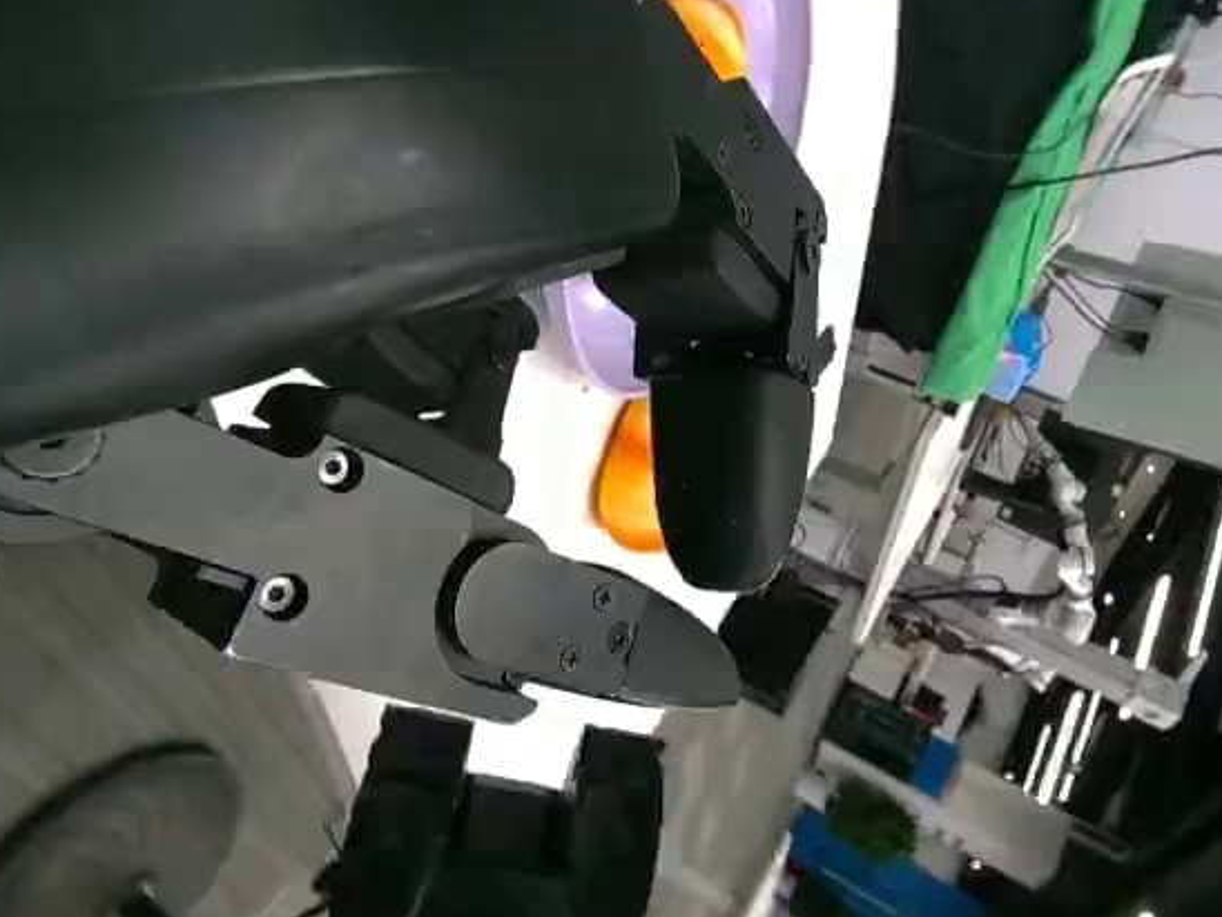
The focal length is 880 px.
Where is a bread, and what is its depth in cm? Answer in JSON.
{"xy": [621, 483], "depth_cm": 43.8}
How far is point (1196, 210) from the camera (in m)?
2.162
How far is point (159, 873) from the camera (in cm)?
121.8
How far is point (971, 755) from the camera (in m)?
5.050
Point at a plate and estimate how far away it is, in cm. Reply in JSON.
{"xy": [777, 14], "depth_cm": 38.9}
